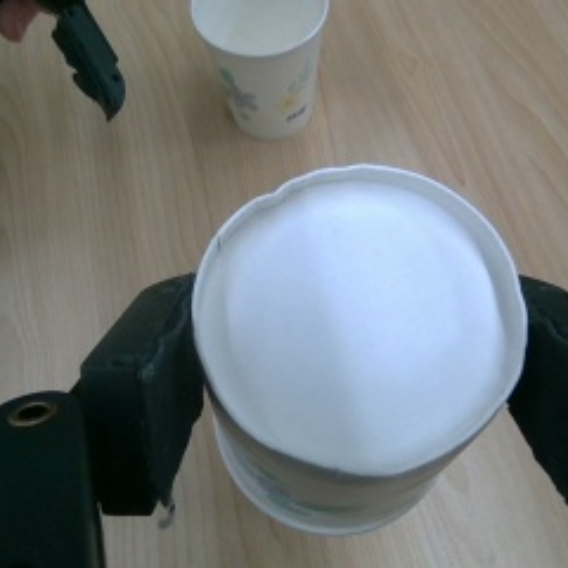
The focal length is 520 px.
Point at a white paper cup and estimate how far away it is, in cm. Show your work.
Pixel: (360, 313)
Opposite edges: (209, 380), (523, 311)
Size in pixels = √((523 - 209)² + (380 - 311)²) = 321 px
Physical size ≈ 5.1 cm
Depth = focal length × physical size / size in pixels = 520 × 5.1 / 321 = 8.3 cm
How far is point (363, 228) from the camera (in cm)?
9.0
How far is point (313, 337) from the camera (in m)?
0.082
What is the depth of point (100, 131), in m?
0.340
